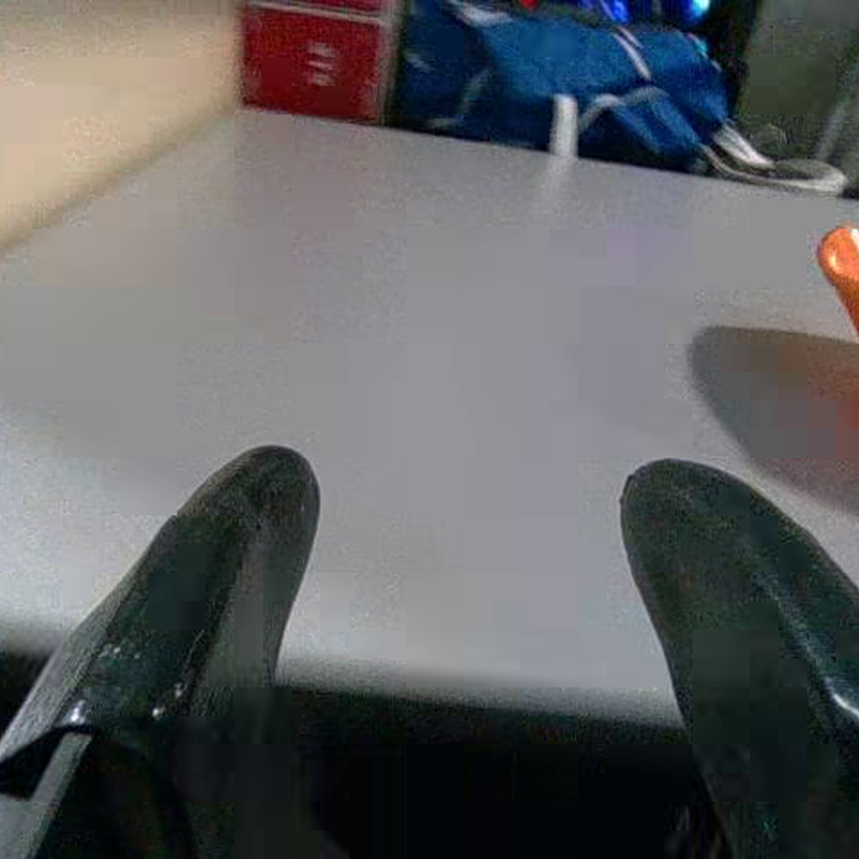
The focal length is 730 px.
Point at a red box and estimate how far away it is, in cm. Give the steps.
Location: (312, 61)
Opposite edges: (245, 55), (384, 68)
Size in the image = √((384 − 245)² + (68 − 55)²) = 140 px
Physical size ≈ 14.8 cm
Depth = focal length × physical size ÷ size in the image = 730 × 14.8 ÷ 140 = 77.2 cm
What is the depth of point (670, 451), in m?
0.29
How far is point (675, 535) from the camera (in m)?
0.09
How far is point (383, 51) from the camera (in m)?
0.77
